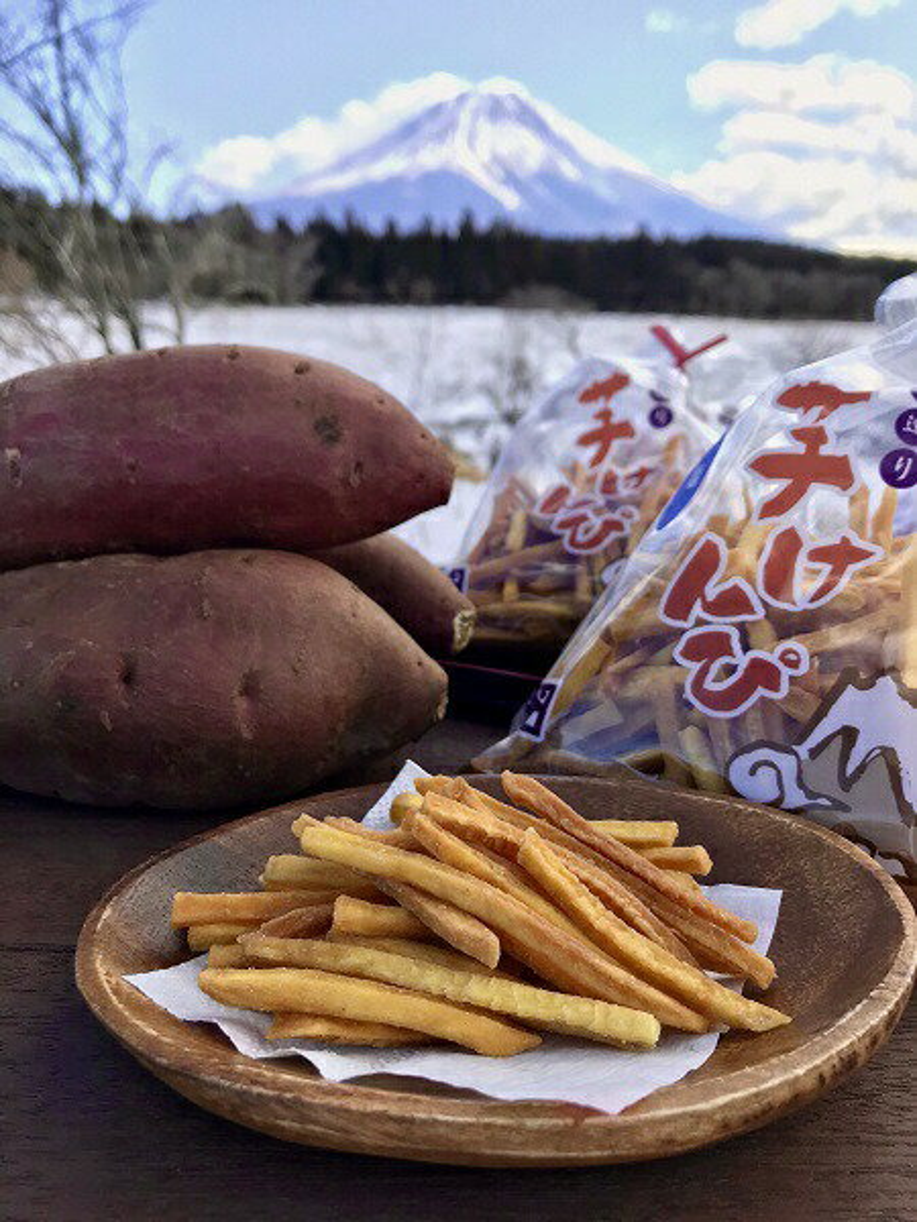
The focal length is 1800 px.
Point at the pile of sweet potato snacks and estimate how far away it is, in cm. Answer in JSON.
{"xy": [477, 931], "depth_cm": 36.2}
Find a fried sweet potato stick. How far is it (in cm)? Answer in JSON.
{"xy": [477, 990], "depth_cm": 35.7}
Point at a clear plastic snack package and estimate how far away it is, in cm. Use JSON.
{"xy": [577, 491], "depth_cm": 68.2}
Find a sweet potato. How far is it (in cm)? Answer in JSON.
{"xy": [406, 591], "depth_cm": 59.7}
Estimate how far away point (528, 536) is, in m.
0.675
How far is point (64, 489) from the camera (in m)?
0.532
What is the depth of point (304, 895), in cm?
40.0
